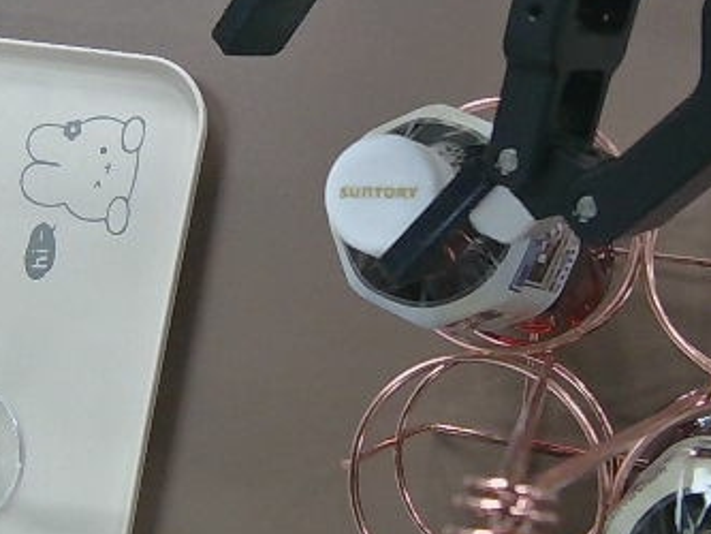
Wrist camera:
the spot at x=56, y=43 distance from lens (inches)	20
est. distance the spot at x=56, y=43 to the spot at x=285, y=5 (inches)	12
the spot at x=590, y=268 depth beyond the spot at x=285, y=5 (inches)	4
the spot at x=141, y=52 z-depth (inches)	20
